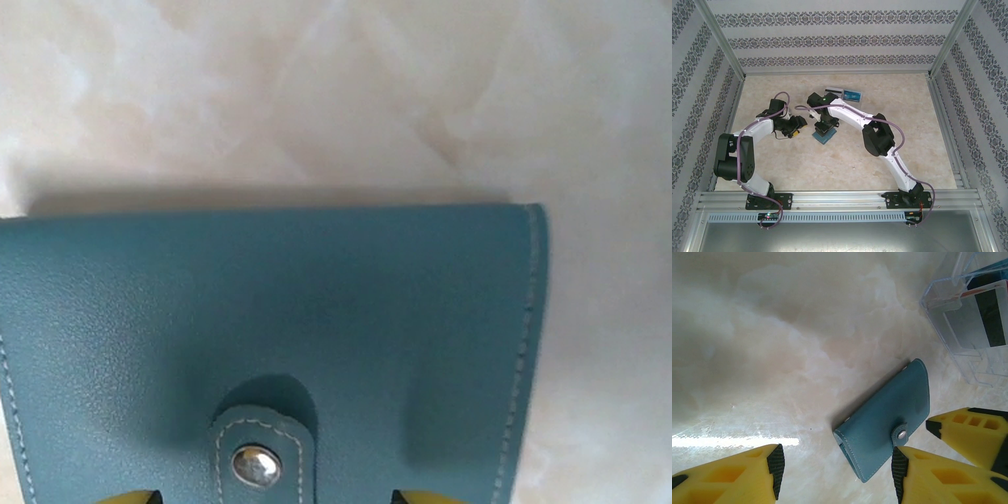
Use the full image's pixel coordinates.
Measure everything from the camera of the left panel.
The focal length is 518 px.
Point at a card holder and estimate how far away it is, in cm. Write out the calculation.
Location: (248, 341)
Opposite edges: (0, 392), (532, 380)
Size in the image = √((532 - 0)² + (392 - 380)²) = 532 px
Actual size ≈ 10.4 cm
Distance = focal length × actual size / size in the image = 518 × 10.4 / 532 = 10.1 cm
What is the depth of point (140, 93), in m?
0.097
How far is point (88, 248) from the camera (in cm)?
9.2
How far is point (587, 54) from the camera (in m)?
0.092
